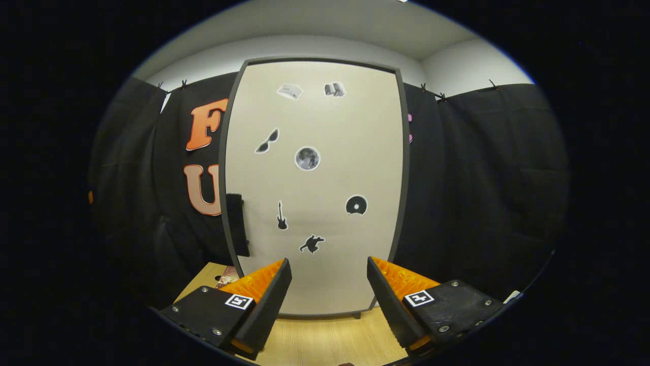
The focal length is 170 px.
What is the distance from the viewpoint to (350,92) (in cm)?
29.1

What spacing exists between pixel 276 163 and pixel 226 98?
2.617ft

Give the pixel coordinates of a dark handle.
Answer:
[236,223]

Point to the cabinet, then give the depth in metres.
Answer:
[315,203], 0.309 metres

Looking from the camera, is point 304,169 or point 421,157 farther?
point 421,157

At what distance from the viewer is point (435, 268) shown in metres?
0.74

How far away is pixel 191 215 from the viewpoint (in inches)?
25.09

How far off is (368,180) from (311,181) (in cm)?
11.4

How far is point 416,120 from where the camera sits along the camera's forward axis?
3.075 feet

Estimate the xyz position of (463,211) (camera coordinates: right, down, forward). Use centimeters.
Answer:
(75.8, 15.2, 65.3)

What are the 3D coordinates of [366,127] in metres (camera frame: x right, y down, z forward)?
(0.082, -0.137, 0.305)

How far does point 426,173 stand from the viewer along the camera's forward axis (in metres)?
0.95

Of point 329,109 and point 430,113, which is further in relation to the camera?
point 430,113

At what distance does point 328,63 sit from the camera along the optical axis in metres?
0.27

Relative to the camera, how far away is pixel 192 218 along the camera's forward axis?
634 millimetres

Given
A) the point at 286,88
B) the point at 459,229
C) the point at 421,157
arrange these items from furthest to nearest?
the point at 421,157 → the point at 459,229 → the point at 286,88

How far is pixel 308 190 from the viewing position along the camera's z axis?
0.30 m

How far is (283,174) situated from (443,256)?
3.415 feet

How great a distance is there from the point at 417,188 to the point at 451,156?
345mm
